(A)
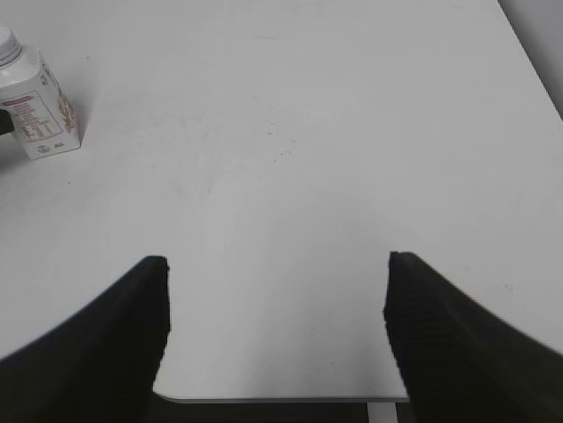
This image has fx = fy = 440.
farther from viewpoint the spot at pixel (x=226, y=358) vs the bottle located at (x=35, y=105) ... the bottle located at (x=35, y=105)
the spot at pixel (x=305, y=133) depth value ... 0.468 m
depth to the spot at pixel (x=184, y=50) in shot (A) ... 0.551 m
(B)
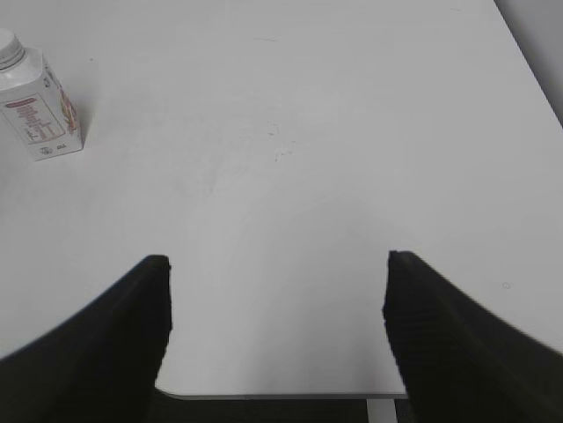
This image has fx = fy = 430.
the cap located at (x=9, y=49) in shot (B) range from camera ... 0.368 m
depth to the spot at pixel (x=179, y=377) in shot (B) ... 0.324 m
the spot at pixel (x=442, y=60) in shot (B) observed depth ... 0.542 m
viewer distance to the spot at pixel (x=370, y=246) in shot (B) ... 0.388 m
